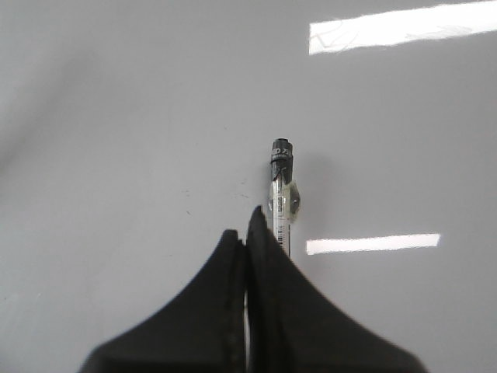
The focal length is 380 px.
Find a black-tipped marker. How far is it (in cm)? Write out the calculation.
Pixel: (279, 183)
Edges: (269, 197), (300, 197)
Span in pixels = 300 - 269 = 31 px
True span: about 3.0 cm
Distance from the camera = focal length * true span / span in pixels = 380 * 3.0 / 31 = 36.8 cm
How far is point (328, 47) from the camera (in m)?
0.41
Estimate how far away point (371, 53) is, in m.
0.40
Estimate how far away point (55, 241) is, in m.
0.37
